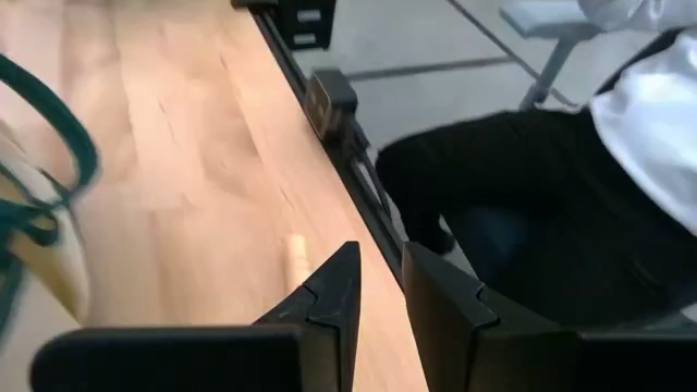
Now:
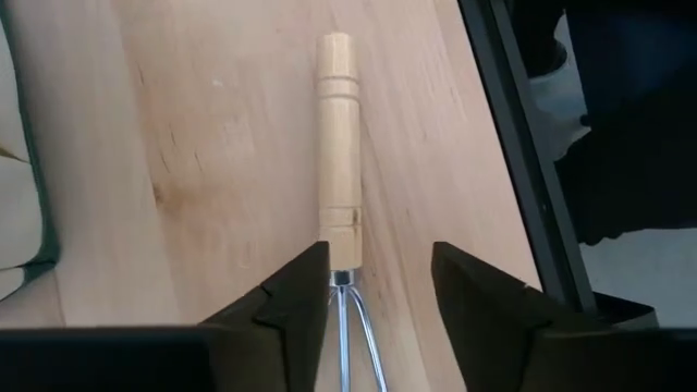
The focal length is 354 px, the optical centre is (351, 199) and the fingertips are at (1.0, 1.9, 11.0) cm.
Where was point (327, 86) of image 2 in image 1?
[292, 263]
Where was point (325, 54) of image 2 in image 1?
[291, 247]
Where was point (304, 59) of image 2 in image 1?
[273, 249]
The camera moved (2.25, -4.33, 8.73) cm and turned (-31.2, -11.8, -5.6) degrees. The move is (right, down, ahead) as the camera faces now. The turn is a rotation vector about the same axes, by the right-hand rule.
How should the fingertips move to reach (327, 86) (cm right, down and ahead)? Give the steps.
Match in image 1: (292, 263)
Lens distortion: small
Without the rotation = (292, 263) rotated by (31.2, 11.8, 5.6) degrees = (370, 61)
Shift in x = 370 - 327 = 43 px
Pixels from centre = 370 - 351 = 19 px
Depth = (focal length × move right - pixels from centre × move ahead) / shift = (354 × 2.25 - 19 × 8.73) / 43 = (796.5 - 165.87) / 43 = 630.63 / 43 = 14.7 cm
Right of the camera = (x - centre x) × depth / focal length = (327 - 351) × 14.7 / 354 = -1.0 cm
Down from the camera = (y - centre y) × depth / focal length = (86 - 199) × 14.7 / 354 = -4.7 cm
From the fingertips = (right, down, depth) - fingertips = (-1.0, -4.7, 14.7) - (1.0, 1.9, 11.0) = (-2.0, -6.6, 3.7) cm
Is that point where the fingertips would close? no
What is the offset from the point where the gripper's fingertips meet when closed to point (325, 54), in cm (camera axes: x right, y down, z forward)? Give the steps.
Match in image 1: (291, 247)
Lens distortion: small
Without the rotation = (291, 247) rotated by (31.2, 11.8, 5.6) degrees = (370, 43)
Shift in x = 370 - 325 = 45 px
Pixels from centre = 370 - 351 = 19 px
Depth = (focal length × move right - pixels from centre × move ahead) / shift = (354 × 2.25 - 19 × 8.73) / 45 = (796.5 - 165.87) / 45 = 630.63 / 45 = 14.0 cm
Right of the camera = (x - centre x) × depth / focal length = (325 - 351) × 14.0 / 354 = -1.0 cm
Down from the camera = (y - centre y) × depth / focal length = (54 - 199) × 14.0 / 354 = -5.7 cm
From the fingertips = (right, down, depth) - fingertips = (-1.0, -5.7, 14.0) - (1.0, 1.9, 11.0) = (-2.0, -7.6, 3.0) cm
Is that point where the fingertips would close? no
